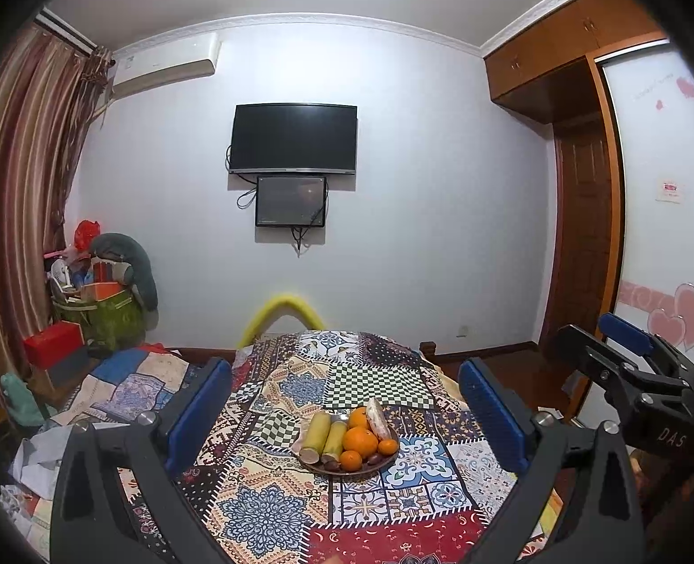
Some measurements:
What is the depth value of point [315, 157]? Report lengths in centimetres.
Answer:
141.7 cm.
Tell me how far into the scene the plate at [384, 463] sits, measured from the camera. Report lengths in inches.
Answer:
Roughly 14.7 in.
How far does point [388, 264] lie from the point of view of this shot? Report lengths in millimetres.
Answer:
Maybe 1690 mm.
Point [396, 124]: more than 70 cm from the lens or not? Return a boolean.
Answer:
True
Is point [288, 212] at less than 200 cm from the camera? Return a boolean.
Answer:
True
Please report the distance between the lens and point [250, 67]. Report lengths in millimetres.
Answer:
It's roughly 1280 mm from the lens.
